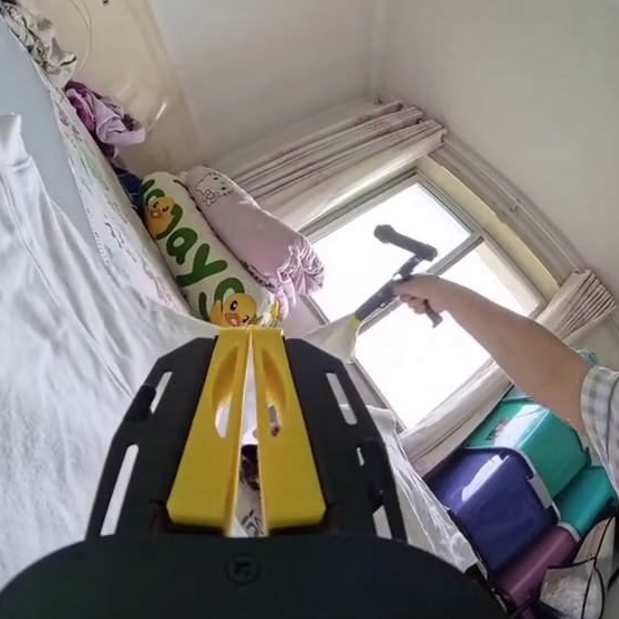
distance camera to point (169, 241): 132 cm
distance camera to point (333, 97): 268 cm
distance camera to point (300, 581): 4 cm
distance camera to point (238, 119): 224 cm
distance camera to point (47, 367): 13 cm
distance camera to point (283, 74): 215 cm
